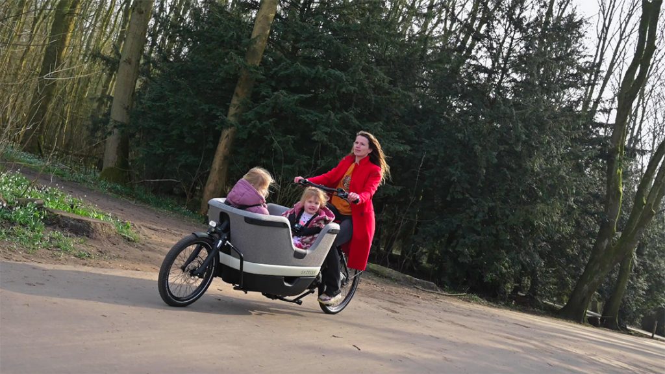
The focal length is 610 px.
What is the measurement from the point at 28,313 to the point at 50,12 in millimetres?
18824

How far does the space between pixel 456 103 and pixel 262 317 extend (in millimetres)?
13234

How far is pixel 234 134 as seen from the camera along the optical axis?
16234 mm

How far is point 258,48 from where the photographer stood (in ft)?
52.1

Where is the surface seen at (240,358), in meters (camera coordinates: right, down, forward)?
(-0.61, 1.15, 4.06)

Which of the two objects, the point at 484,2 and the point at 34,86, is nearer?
the point at 34,86

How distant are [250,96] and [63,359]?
44.4ft

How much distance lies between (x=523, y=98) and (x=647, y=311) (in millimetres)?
13360

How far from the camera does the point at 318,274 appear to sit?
6211 millimetres

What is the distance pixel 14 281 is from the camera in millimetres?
4914

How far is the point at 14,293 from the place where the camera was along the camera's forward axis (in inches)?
178

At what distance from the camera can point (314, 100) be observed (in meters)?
16.4

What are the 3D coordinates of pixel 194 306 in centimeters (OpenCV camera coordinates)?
(-123, 106, 539)

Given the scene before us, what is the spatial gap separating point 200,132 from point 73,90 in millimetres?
12770

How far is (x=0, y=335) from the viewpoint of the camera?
3539mm

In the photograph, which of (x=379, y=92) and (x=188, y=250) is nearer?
(x=188, y=250)

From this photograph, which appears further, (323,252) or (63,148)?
(63,148)

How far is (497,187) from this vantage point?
16.6 meters

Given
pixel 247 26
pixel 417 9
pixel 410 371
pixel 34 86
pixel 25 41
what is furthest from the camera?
pixel 417 9

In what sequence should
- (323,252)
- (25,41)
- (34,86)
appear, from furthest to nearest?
(25,41)
(34,86)
(323,252)

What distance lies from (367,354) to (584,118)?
48.7ft

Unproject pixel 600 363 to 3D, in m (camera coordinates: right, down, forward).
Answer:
(3.23, 2.13, 7.32)

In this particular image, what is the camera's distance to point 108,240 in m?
7.73
